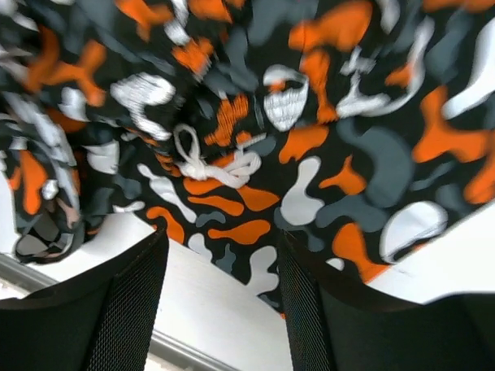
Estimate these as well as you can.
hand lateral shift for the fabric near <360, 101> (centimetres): 7.7 to the right
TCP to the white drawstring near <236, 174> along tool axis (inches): 2.7
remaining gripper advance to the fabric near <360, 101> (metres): 0.076
